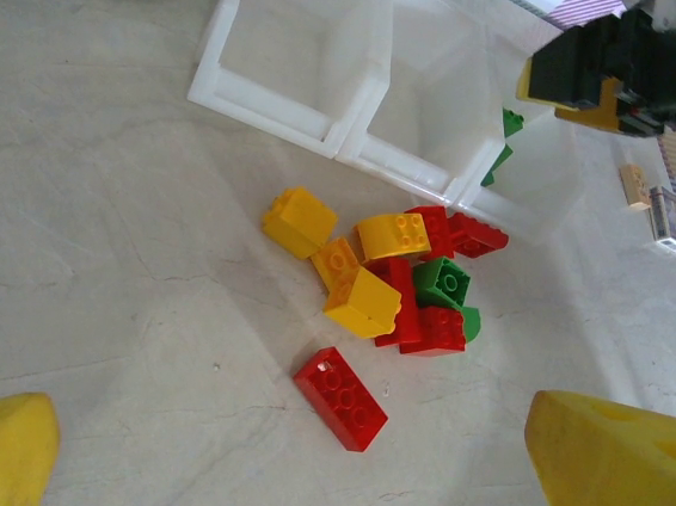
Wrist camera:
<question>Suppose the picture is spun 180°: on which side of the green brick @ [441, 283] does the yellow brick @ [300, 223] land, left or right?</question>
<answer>right</answer>
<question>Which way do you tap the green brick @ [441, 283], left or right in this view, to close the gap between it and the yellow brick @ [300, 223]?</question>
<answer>left</answer>
